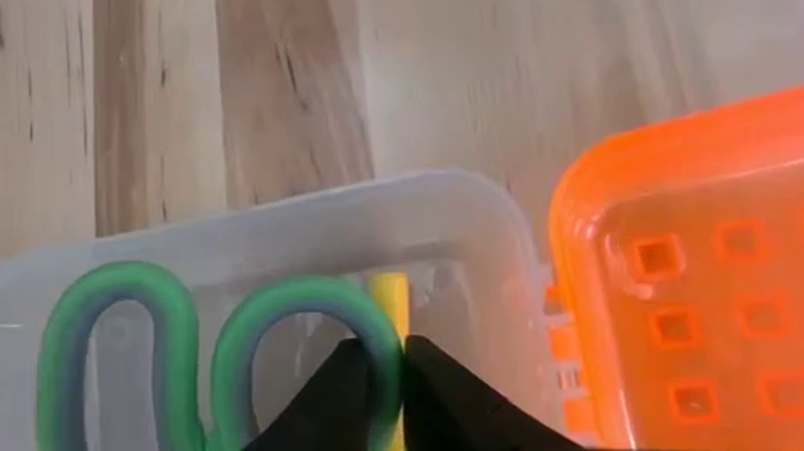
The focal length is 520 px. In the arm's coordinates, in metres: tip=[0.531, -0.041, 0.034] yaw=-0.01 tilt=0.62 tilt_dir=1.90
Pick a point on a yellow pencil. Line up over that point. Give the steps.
Yellow pencil: pixel (397, 292)
Spot straight below the gripper: (395, 362)
Gap right in the image ≈ 0.003 m
Gap up in the image ≈ 0.015 m
Image right, in the arm's axes = (cos(yaw), sin(yaw)) = (cos(-0.01), sin(-0.01)) = (1.000, -0.010)
Image up, in the arm's axes = (-sin(yaw), cos(yaw)) = (0.010, 1.000)
Move = gap right × image right + gap up × image up = 0.003 × (1.000, -0.010) + 0.015 × (0.010, 1.000) = (0.003, 0.015) m
Goal = tip + move = (0.531, -0.041) + (0.003, 0.015) = (0.534, -0.026) m
Distance to move = √(0.003² + 0.015²) = 0.015 m
Already lined up (within 0.02 m)? 0.015 < 0.02, so yes
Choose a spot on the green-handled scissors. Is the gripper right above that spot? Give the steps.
Green-handled scissors: pixel (179, 364)
Spot straight below the gripper: (395, 362)
Gap right in the image ≈ -0.043 m
Gap up in the image ≈ -0.001 m
Image right, in the arm's axes = (cos(yaw), sin(yaw)) = (cos(-0.01), sin(-0.01)) = (1.000, -0.010)
Image up, in the arm's axes = (-sin(yaw), cos(yaw)) = (0.010, 1.000)
Move = gap right × image right + gap up × image up = -0.043 × (1.000, -0.010) + (-0.001) × (0.010, 1.000) = (-0.043, -0.001) m
Goal = tip + move = (0.531, -0.041) + (-0.043, -0.001) = (0.488, -0.042) m
Distance to move = √((-0.043)² + (-0.001)²) = 0.043 m
Lined up (within 0.02 m)? 0.043 ≥ 0.02, so no
